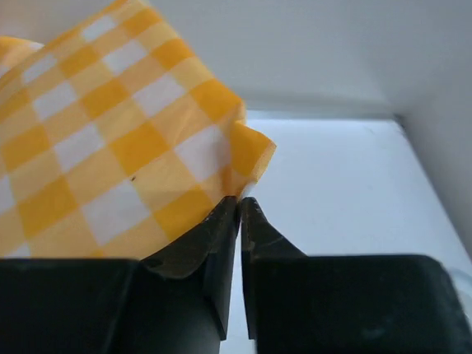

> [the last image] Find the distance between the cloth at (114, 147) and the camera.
18.0 cm
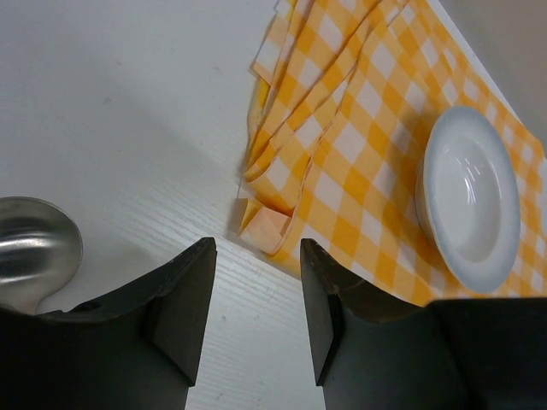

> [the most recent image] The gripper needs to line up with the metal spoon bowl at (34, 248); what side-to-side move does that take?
left 9.6 cm
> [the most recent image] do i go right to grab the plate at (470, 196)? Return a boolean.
true
